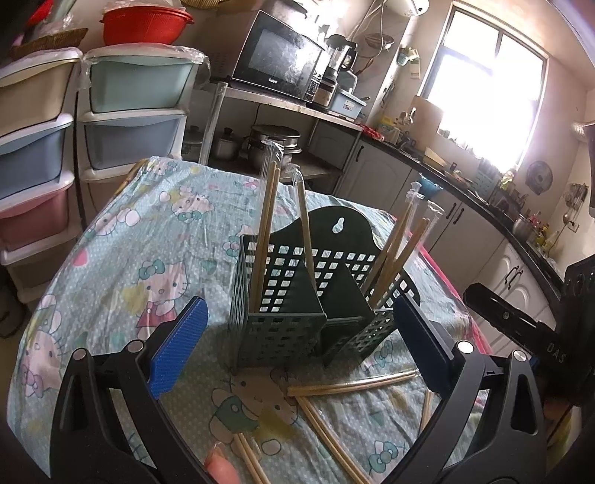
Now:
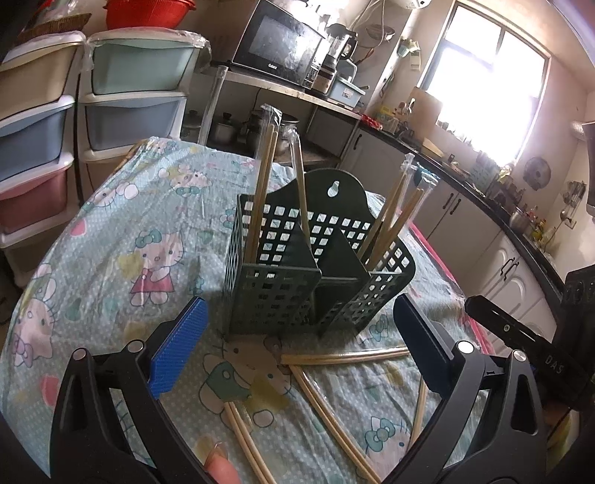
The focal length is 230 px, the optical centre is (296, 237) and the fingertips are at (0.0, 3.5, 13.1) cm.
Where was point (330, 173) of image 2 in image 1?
[334, 210]
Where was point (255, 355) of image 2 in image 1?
[262, 388]
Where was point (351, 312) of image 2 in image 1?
[357, 343]
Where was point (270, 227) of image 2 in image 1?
[275, 265]
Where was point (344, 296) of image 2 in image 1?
[349, 332]
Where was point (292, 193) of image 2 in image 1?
[296, 232]
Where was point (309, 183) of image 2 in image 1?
[313, 221]
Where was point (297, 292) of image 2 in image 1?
[303, 332]
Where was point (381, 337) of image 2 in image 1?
[386, 363]
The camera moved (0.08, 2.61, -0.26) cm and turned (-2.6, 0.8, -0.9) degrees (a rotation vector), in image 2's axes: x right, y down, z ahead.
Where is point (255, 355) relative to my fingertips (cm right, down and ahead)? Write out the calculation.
Same point in image 1: (262, 388)
Lens distortion: too large to triangulate
Depth by eye ≈ 20.1 cm
Right of the camera ≈ -4.1 cm
Down from the camera ≈ 11.5 cm
From the fingertips = (right, down, depth) - fingertips = (-4.1, 11.5, 20.1) - (0.0, 3.5, 13.1) = (-4.1, 8.0, 7.0) cm
Would the fingertips close on that exact spot? no
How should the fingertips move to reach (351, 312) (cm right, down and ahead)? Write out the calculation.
Same point in image 1: (357, 343)
Lens distortion: too large to triangulate
Depth by eye ≈ 23.9 cm
Right of the camera ≈ 6.1 cm
Down from the camera ≈ 8.2 cm
From the fingertips = (right, down, depth) - fingertips = (6.1, 8.2, 23.9) - (0.0, 3.5, 13.1) = (6.1, 4.7, 10.8) cm
Would the fingertips close on that exact spot? no
